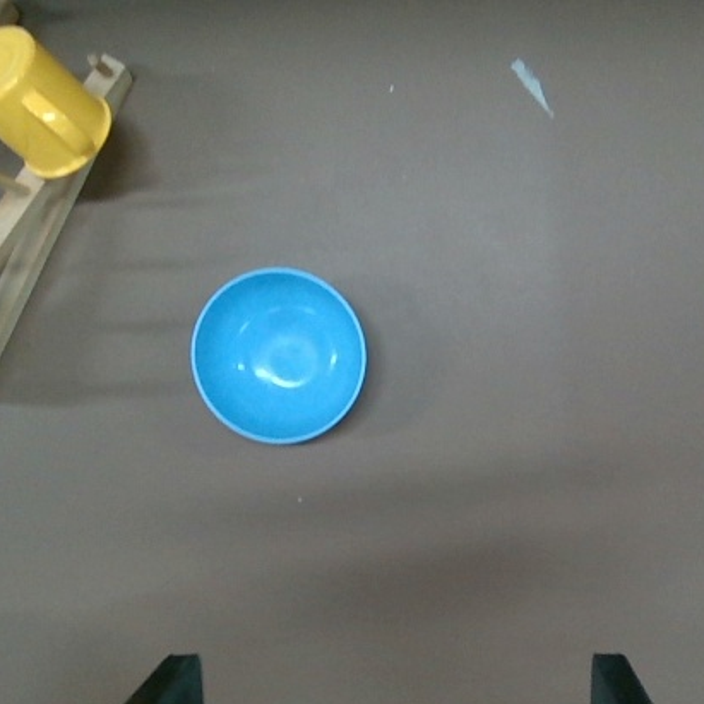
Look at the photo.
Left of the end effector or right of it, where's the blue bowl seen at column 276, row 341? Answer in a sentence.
The answer is left.
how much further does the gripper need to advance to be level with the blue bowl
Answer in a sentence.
That'd be 0.391 metres.
